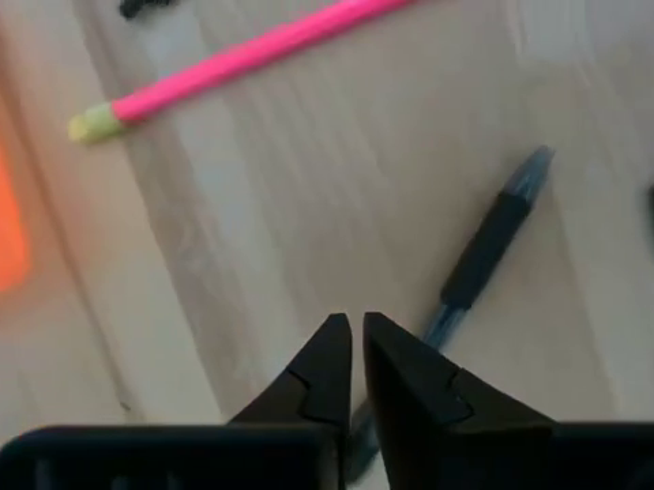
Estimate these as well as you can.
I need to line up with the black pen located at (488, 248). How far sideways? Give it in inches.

right: 1.8 inches

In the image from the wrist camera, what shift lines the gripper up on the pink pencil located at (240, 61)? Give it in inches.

left: 1.4 inches, up: 2.5 inches

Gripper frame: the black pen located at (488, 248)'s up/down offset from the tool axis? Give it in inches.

up: 0.3 inches

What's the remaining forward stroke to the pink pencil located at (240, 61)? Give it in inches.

2.6 inches

